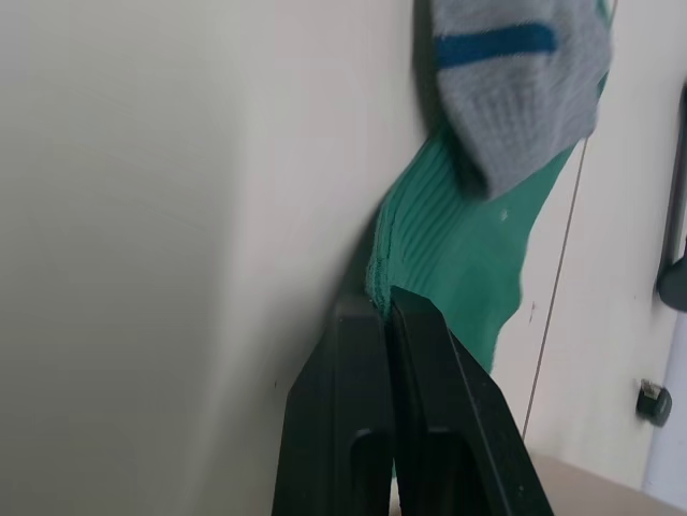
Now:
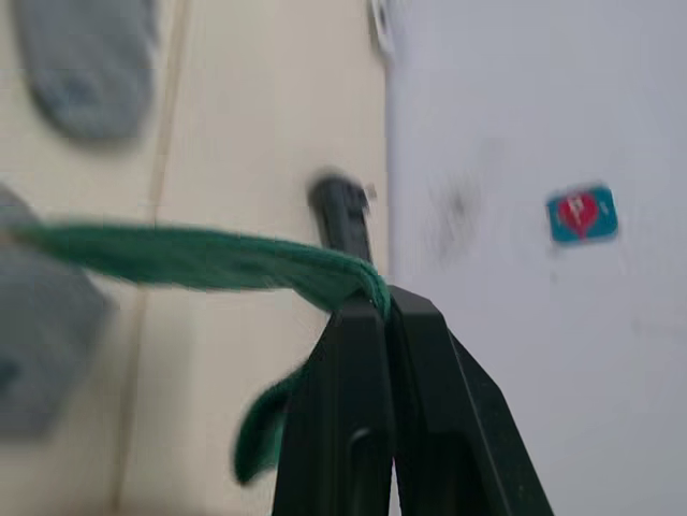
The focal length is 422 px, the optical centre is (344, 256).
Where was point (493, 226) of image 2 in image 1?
out of view
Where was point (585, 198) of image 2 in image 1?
out of view
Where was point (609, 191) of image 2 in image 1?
out of view
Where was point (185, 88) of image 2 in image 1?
out of view
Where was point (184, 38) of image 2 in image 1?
out of view
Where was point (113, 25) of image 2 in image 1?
out of view
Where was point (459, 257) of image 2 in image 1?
out of view
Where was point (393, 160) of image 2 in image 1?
out of view
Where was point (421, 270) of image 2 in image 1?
out of view
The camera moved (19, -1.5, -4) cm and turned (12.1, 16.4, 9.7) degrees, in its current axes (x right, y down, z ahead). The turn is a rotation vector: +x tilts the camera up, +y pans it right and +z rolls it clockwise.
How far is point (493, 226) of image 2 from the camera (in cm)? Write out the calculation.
Match in image 1: out of view, so can't triangulate
Estimated depth ≈ 56.0 cm
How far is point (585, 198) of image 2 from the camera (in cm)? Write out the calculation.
Match in image 1: out of view, so can't triangulate
Estimated depth ≈ 50.7 cm
